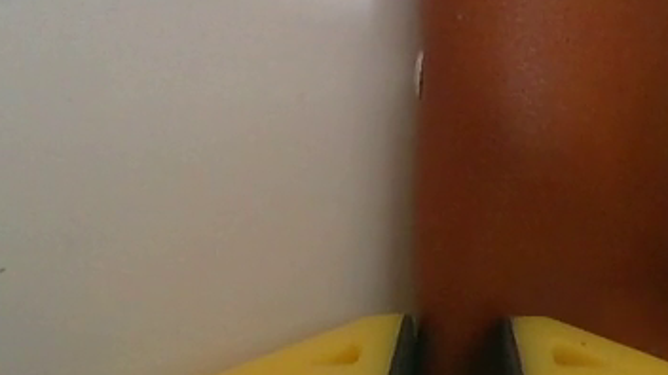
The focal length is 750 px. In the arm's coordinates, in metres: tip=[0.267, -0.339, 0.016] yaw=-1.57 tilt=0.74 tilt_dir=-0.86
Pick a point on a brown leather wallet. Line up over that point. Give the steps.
Brown leather wallet: at (625, 103)
Where the gripper would land: (457, 351)
Error right in the picture: about 0.019 m
Error up in the picture: about 0.031 m
Picture right, in the arm's axes = (cos(yaw), sin(yaw)) = (cos(-1.57), sin(-1.57)) = (0.001, -1.000)
Picture up, in the arm's axes = (-sin(yaw), cos(yaw)) = (1.000, 0.001)
Move = error right * picture right + error up * picture up = 0.019 * (0.001, -1.000) + 0.031 * (1.000, 0.001) = (0.031, -0.019) m
Goal = tip + move = (0.267, -0.339) + (0.031, -0.019) = (0.298, -0.358) m
Length of the move = sqrt(0.031^2 + (-0.019)^2) = 0.036 m
Already lined up (within 0.02 m)? 0.036 >= 0.02, so no
